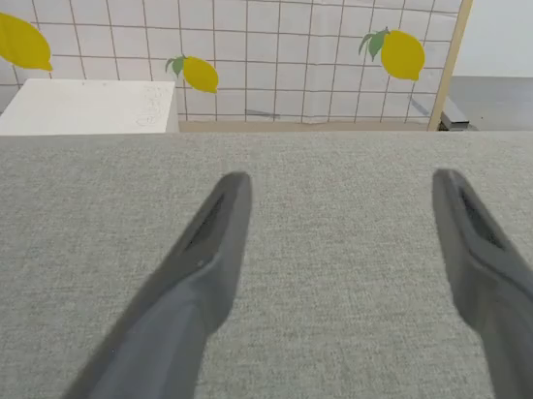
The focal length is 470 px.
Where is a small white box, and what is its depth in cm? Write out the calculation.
Location: (60, 106)
Opposite edges: (7, 107), (175, 107)
Size in the image = 175 − 7 = 168 px
Real size ≈ 23.3 cm
Distance from the camera = focal length × real size / size in the image = 470 × 23.3 / 168 = 65.2 cm
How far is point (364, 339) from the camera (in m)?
0.170
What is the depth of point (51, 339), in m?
0.158
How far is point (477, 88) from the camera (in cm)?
115.6
